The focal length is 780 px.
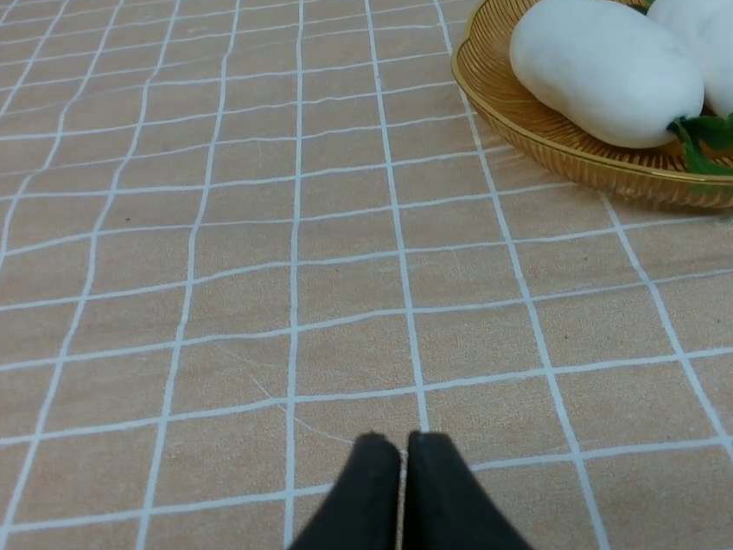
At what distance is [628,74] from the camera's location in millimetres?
357

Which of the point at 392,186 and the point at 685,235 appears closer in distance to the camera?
the point at 685,235

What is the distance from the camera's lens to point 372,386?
291 millimetres

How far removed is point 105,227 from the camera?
39.3 centimetres

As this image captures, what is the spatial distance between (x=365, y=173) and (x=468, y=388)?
15.8 centimetres

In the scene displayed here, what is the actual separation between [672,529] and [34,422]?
230 millimetres

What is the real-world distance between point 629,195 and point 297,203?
0.157 m

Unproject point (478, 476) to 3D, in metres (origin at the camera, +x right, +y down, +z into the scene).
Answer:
(0.037, 0.067, 0.256)

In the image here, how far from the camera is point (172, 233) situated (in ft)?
1.254

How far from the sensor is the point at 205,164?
0.429m

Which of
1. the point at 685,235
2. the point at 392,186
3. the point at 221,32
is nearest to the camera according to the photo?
the point at 685,235

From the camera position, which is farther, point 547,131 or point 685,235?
point 547,131

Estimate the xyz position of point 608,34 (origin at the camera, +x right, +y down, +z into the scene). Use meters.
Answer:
(0.115, -0.114, 0.371)

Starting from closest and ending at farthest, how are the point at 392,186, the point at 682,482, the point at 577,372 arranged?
the point at 682,482 < the point at 577,372 < the point at 392,186

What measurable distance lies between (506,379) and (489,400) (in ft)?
0.039

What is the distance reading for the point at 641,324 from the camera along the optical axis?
29.8 cm

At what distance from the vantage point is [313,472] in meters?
0.265

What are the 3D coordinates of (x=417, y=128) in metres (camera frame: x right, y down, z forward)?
(0.028, -0.081, 0.433)

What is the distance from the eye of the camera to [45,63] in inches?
21.94

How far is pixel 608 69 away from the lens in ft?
1.189

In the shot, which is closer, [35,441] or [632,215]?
[35,441]

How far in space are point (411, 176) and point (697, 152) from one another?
0.443ft

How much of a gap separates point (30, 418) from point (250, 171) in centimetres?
17.3
